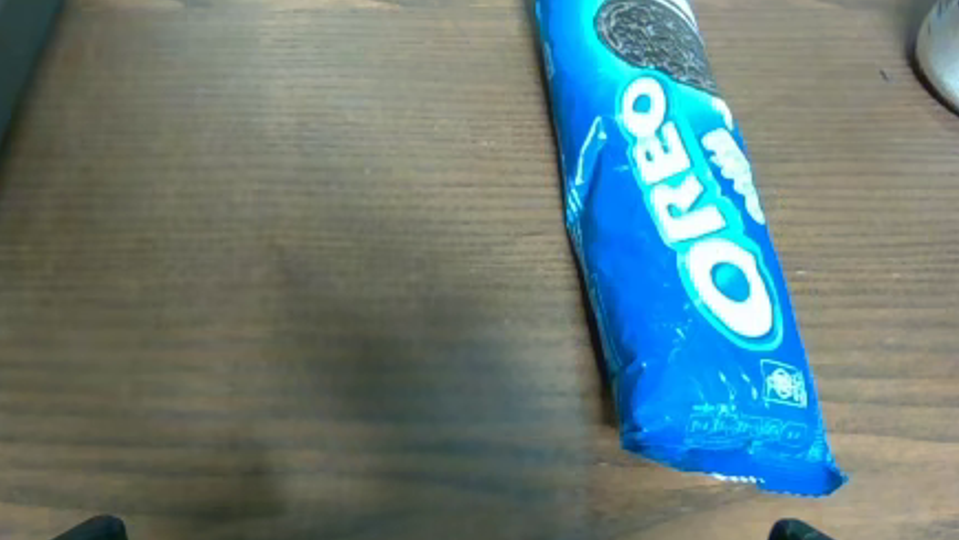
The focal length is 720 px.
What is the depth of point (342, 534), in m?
0.17
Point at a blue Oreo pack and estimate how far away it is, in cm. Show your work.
Location: (666, 225)
Edges: (575, 240), (752, 187)
Apparent span = sqrt((752 - 575)^2 + (240 - 187)^2) = 185 px
Physical span: about 5.0 cm
Depth = focal length * physical span / apparent span = 720 * 5.0 / 185 = 19.5 cm
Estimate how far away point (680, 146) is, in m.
0.20
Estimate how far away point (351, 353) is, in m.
0.20
